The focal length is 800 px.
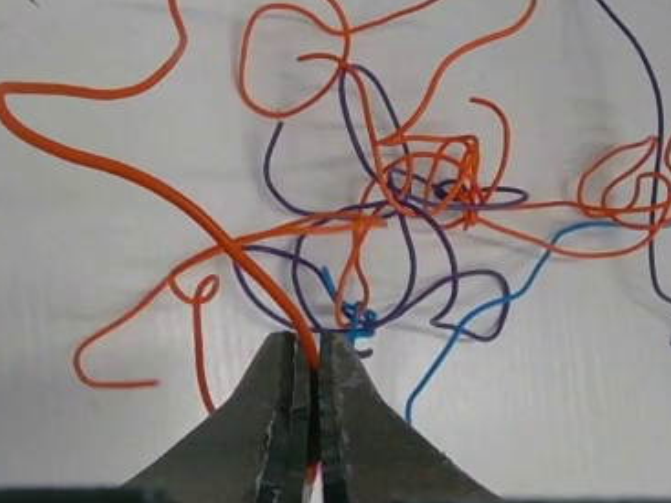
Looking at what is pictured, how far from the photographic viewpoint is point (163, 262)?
259 millimetres

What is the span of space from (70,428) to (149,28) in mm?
134

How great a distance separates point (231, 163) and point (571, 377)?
148mm

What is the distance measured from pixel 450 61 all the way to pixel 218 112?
9.2cm

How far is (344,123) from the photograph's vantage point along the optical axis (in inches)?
11.23

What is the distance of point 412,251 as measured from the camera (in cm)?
28.5

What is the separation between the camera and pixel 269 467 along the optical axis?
0.084 m

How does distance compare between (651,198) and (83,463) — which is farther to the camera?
(651,198)

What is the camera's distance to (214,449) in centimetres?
8.9

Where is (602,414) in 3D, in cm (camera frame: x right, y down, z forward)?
(10.0, 6.1, 29.9)

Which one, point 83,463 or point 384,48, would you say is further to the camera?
point 384,48

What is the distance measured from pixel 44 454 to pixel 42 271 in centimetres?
5.6

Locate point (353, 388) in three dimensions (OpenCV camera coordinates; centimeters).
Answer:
(0.2, 1.9, 11.0)

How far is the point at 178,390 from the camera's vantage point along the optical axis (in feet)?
0.834

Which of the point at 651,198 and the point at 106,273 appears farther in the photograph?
the point at 651,198

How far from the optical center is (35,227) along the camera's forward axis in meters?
0.248

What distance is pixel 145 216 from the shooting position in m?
0.259
